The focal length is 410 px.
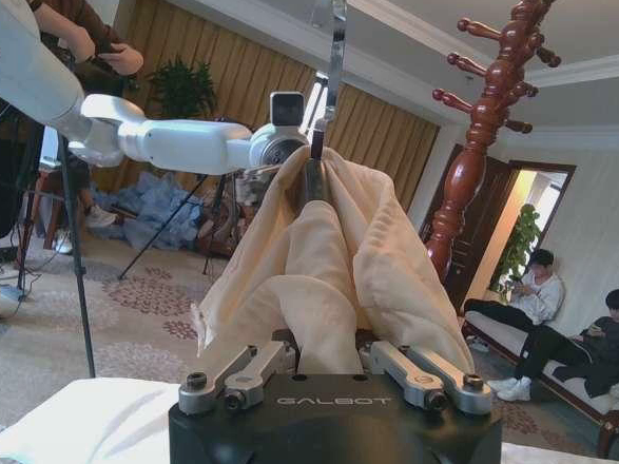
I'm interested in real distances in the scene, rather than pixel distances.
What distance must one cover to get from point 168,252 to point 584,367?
3374 mm

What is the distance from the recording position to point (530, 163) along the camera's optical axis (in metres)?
4.854

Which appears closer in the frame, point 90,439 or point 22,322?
point 90,439

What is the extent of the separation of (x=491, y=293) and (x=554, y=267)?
1381 millimetres

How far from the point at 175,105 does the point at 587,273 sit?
4288mm

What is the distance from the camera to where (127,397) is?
64.7cm

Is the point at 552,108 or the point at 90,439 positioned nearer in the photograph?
the point at 90,439

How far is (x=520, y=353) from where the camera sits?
10.900 feet

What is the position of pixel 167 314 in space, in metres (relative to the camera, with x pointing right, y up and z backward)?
(-0.840, -0.489, -2.393)

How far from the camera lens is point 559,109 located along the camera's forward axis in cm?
406.7

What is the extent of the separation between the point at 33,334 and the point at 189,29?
3.527m

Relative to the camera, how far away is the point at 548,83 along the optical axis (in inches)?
142.52

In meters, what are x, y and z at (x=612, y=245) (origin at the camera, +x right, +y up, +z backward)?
(2.729, -0.121, -3.749)

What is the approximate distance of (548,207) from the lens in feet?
14.888

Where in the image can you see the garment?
(326, 271)

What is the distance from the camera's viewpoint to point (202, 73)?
4151 mm

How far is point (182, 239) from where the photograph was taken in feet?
12.320
